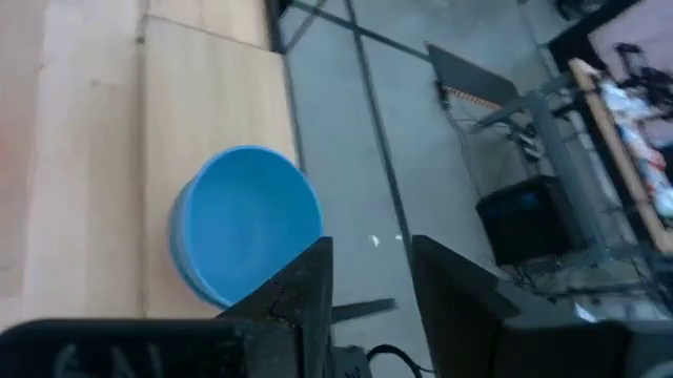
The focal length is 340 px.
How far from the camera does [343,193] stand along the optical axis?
5.585 feet

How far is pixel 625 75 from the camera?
2.208 metres

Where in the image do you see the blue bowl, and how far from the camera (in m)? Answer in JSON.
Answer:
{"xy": [247, 227], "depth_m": 0.373}

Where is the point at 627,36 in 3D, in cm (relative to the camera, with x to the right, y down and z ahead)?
(296.9, -160.0, 345.0)

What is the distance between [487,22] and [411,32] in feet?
5.039

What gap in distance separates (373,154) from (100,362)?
1924mm

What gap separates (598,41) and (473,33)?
1.565 meters

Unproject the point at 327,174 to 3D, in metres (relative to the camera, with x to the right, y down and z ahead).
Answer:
(-0.052, -0.084, 1.687)

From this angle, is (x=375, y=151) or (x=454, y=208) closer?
(x=375, y=151)

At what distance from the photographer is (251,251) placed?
360 mm

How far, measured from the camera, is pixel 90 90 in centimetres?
40.4

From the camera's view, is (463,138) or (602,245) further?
(463,138)

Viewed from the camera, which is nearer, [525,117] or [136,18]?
[136,18]

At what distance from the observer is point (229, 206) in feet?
1.210

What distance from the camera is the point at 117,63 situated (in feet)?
1.421

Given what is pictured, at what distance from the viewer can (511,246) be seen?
2.165 metres

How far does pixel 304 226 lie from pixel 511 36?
14.952 feet

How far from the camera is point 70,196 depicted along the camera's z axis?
358 mm
